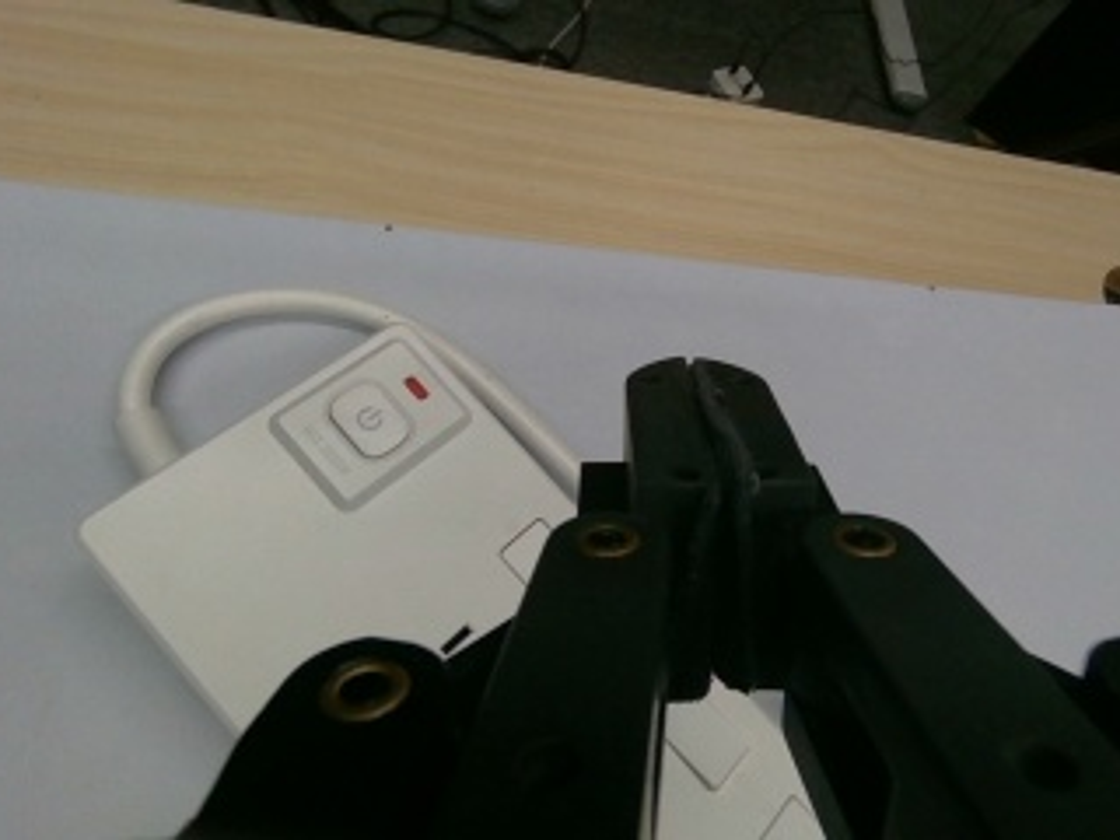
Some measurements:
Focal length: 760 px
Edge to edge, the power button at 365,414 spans 18 mm.
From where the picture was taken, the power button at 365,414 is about 178 mm away.
